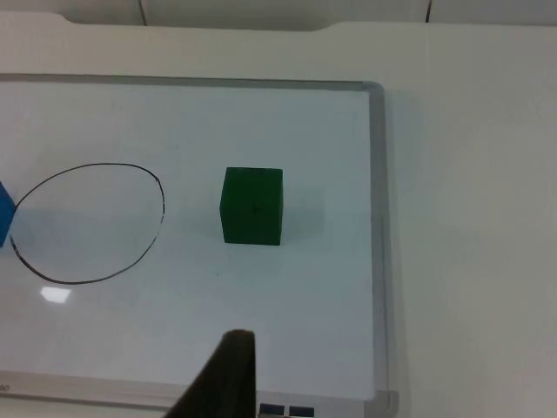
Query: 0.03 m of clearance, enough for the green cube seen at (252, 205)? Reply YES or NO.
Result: NO.
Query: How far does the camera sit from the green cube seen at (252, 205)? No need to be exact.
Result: 0.42 m.
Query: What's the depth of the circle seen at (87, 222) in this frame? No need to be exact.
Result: 0.49 m.
